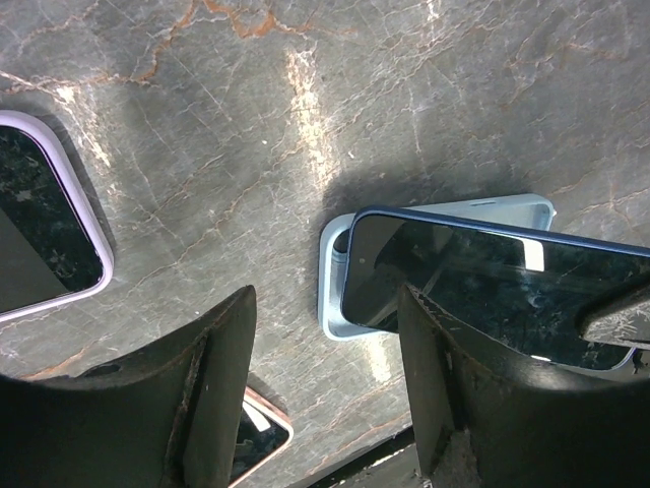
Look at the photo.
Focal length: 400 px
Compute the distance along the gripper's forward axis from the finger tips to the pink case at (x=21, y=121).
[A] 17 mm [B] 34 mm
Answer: [B] 34 mm
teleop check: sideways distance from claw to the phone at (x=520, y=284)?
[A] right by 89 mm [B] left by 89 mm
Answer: [A] right by 89 mm
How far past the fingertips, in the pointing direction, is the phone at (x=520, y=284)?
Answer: 22 mm
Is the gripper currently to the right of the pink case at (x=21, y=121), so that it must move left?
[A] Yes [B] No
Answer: [A] Yes
